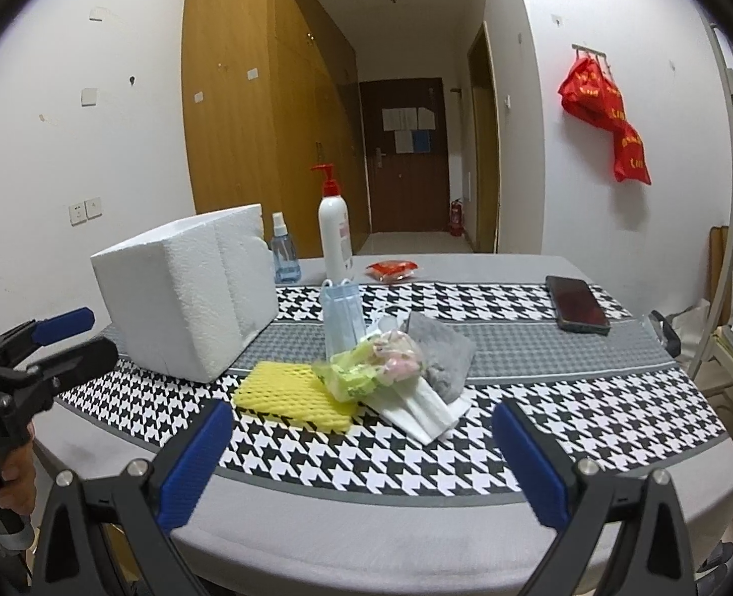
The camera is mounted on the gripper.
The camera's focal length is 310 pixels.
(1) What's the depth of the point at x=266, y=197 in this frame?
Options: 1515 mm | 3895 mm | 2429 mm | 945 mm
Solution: 1515 mm
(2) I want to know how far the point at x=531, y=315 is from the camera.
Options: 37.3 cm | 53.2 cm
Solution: 37.3 cm
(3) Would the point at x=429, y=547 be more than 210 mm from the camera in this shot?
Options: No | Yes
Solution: No
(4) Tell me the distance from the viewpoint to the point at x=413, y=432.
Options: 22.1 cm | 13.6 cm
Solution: 22.1 cm
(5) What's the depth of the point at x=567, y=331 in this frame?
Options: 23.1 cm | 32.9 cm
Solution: 32.9 cm
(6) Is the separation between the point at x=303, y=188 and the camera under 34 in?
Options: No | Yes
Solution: No
